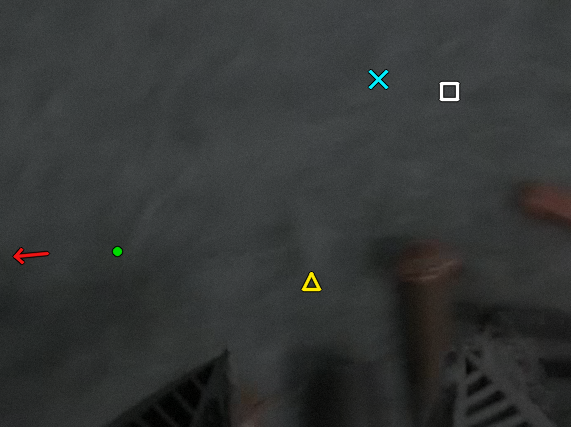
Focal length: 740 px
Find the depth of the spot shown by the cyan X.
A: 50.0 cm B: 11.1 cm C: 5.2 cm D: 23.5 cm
D
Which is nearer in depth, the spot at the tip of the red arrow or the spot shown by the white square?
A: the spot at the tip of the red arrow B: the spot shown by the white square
A
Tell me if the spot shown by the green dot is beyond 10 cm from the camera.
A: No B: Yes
B
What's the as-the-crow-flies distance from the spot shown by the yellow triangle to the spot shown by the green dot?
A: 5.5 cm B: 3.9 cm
A
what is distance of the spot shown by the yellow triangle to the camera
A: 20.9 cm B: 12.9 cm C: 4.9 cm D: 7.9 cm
A
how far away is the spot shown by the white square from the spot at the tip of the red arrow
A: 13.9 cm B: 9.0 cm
A
